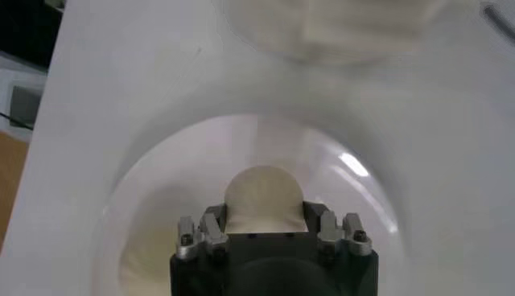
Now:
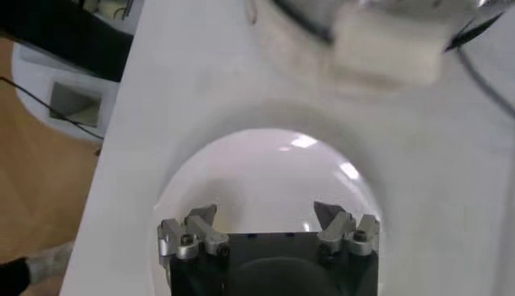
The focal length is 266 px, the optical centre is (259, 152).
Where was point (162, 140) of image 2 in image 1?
[105, 138]
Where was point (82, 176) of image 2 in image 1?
hidden
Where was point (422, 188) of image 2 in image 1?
[442, 179]
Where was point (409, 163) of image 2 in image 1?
[423, 148]
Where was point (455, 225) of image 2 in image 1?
[487, 223]
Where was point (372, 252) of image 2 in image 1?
on the gripper
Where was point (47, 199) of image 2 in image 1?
hidden
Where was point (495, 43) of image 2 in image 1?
out of view
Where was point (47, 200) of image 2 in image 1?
hidden
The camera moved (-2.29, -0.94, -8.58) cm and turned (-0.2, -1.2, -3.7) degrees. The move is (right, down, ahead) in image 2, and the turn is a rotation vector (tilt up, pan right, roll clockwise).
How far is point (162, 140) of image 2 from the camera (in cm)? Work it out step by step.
Same point in image 1: (105, 138)
Lens distortion: small
With the camera's turn undone = (105, 138) rotated by (0.2, 1.2, 3.7) degrees = (114, 128)
Disparity in x = 114 - 162 = -48 px
Pixels from centre = 114 - 259 = -145 px
Depth = (focal length * move right - pixels from centre * move ahead) / disparity = (266 * (-2.29) - (-145) * (-8.58)) / (-48) = (-609.14 - 1244.1) / (-48) = -1853.24 / (-48) = 38.6 cm
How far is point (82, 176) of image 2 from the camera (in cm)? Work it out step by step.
Same point in image 1: hidden, so can't triangulate
Depth ≈ 112.8 cm
